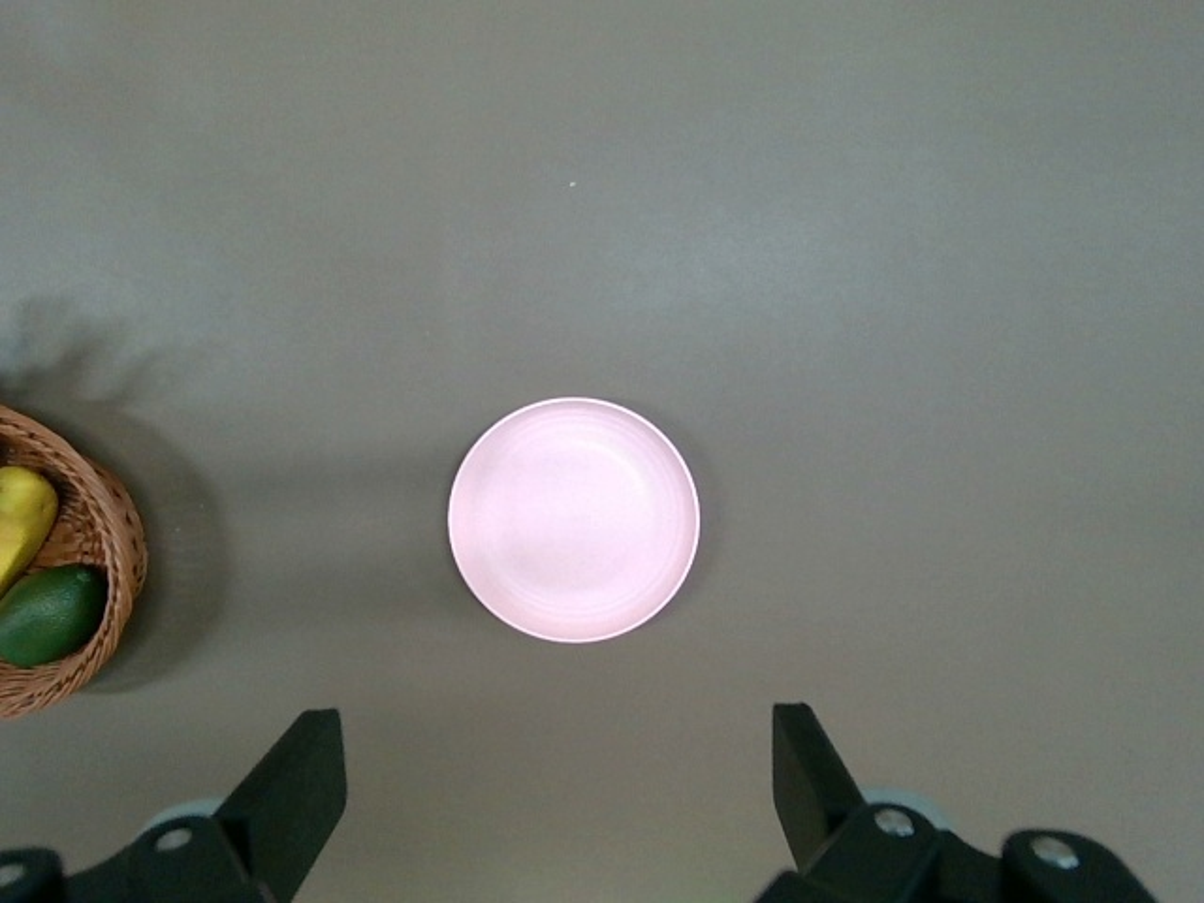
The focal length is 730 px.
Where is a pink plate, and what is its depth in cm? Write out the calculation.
Position in the image: (570, 520)
Endpoints: (446, 520), (700, 520)
Span in the image = 700 - 446 = 254 px
Physical span ≈ 19.9 cm
Depth = focal length · physical span / span in the image = 730 · 19.9 / 254 = 57.2 cm
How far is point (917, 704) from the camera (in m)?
0.616
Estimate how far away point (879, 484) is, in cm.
58.9
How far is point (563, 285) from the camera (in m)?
0.567
